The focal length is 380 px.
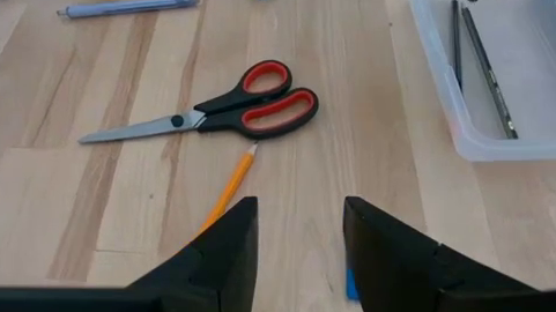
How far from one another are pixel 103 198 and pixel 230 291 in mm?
243

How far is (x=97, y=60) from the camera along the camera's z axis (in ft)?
1.11

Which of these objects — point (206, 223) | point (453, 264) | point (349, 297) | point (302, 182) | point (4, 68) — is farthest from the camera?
point (4, 68)

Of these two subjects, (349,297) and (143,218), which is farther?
(143,218)

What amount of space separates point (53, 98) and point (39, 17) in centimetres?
11.2

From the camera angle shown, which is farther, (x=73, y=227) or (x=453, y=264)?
(x=73, y=227)

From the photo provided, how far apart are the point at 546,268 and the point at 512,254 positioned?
0.072 ft

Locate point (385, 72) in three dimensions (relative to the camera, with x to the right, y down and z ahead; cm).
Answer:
(9.8, -7.7, 34.5)

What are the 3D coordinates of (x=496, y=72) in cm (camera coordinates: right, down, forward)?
(19.9, -7.7, 34.6)

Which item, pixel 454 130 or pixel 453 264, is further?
pixel 454 130

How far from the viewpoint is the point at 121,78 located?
1.082 feet

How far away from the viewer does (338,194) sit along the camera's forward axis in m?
0.28

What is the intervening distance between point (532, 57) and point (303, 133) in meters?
0.23

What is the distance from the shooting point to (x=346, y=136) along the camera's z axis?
1.014 ft

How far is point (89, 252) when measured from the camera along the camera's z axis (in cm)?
25.5

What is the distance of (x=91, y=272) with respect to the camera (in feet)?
0.81

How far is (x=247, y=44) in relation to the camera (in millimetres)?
355

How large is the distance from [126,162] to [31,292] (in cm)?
27.2

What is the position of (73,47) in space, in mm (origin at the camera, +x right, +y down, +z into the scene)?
(-195, -103, 346)

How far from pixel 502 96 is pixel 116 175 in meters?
0.33

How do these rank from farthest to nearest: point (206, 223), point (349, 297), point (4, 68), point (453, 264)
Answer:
1. point (4, 68)
2. point (206, 223)
3. point (349, 297)
4. point (453, 264)

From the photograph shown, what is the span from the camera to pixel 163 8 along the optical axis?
37.5 centimetres

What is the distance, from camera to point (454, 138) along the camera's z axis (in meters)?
0.30
